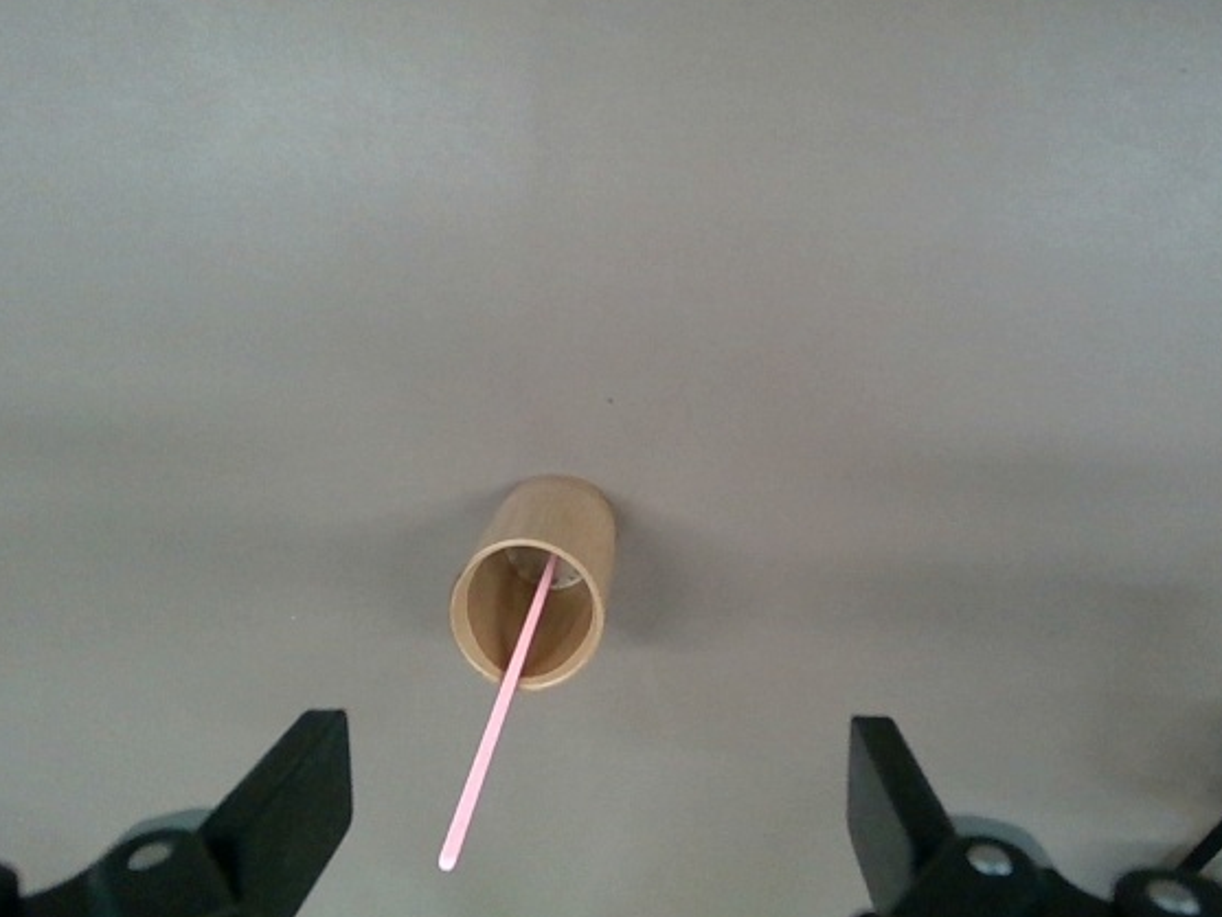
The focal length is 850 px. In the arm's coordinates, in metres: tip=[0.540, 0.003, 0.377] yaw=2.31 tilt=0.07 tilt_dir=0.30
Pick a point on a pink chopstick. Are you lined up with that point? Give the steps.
Pink chopstick: pixel (450, 852)
Going straight down, the gripper lands at: (659, 411)
Gap right in the picture ≈ -0.087 m
Gap up in the picture ≈ -0.159 m
Picture right, in the arm's axes = (cos(yaw), sin(yaw)) = (cos(2.31), sin(2.31)) = (-0.674, 0.739)
Picture up, in the arm's axes = (-sin(yaw), cos(yaw)) = (-0.739, -0.674)
Move = gap right * picture right + gap up * picture up = -0.087 * (-0.674, 0.739) + (-0.159) * (-0.739, -0.674) = (0.176, 0.043) m
New position = tip + move = (0.540, 0.003) + (0.176, 0.043) = (0.716, 0.046) m
Distance to move = sqrt(0.176^2 + 0.043^2) = 0.181 m
Lined up (within 0.02 m)? 0.181 >= 0.02, so no
